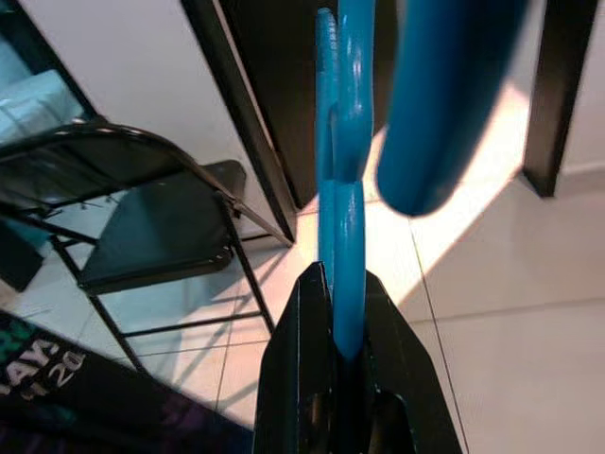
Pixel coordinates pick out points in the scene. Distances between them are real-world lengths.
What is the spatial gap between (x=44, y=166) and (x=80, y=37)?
38.8 cm

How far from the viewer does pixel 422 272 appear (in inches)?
40.10

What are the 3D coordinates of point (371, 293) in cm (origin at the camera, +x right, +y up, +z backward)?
(1.5, -1.6, -8.2)

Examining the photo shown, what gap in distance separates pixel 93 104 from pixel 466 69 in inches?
41.11

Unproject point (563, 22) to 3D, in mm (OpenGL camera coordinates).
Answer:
(585, 442, -850)

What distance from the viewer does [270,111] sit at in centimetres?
105.2

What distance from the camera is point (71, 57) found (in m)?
0.856

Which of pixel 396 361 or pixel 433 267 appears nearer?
pixel 396 361

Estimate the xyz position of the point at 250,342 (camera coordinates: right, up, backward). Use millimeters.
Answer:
(-138, -325, -1013)

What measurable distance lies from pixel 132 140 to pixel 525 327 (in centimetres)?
87.2

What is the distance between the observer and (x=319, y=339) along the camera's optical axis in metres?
0.069

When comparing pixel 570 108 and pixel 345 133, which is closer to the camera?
pixel 345 133

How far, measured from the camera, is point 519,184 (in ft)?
3.675

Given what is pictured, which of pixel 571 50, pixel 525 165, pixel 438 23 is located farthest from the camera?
pixel 525 165

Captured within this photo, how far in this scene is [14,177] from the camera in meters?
0.618

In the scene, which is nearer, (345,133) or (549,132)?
(345,133)

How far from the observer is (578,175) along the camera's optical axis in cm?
102.3

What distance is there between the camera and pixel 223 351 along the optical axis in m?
1.014

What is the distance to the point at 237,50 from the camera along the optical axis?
920 mm

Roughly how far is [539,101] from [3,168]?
120.5 cm

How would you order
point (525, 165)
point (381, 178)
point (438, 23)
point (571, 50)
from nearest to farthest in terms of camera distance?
point (438, 23) < point (381, 178) < point (571, 50) < point (525, 165)

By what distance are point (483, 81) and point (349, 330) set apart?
0.051m

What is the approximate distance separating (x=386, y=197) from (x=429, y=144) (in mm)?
18
